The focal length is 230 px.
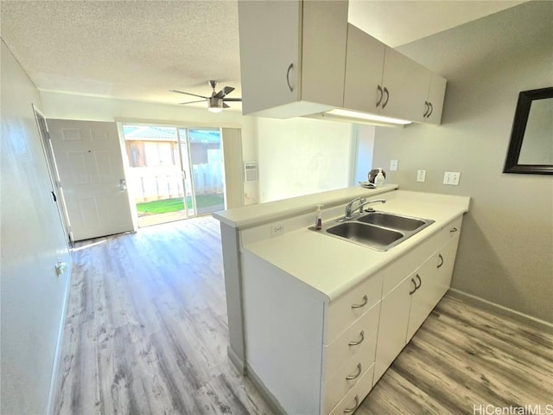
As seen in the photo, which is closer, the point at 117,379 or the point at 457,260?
the point at 117,379

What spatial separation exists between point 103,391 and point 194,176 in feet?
14.4

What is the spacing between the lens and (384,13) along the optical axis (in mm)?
1679

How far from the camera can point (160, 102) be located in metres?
4.34

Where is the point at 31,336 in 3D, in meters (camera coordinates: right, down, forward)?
(-1.39, 0.73, 1.29)

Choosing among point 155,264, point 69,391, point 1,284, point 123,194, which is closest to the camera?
point 1,284

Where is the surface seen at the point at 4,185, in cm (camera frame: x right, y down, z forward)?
(-160, -13, 134)

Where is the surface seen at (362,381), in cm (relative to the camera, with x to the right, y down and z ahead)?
(47, 94, 123)

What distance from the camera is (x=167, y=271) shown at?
9.40 feet

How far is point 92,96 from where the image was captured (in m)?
3.76

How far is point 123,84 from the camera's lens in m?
3.12

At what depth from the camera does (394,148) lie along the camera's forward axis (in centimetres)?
247

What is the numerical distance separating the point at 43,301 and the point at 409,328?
2.59m

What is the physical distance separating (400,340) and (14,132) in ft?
10.6

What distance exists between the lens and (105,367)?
5.21 ft

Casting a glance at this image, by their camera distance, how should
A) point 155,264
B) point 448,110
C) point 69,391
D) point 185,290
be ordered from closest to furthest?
point 69,391 < point 448,110 < point 185,290 < point 155,264

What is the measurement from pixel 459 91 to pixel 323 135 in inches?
84.8

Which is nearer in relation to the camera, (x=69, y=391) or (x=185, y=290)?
(x=69, y=391)

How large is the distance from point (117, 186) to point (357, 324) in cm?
455

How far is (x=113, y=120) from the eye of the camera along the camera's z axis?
397cm

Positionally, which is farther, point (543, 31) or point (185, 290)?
point (185, 290)

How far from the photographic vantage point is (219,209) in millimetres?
5902

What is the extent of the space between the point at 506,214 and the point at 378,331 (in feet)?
5.42
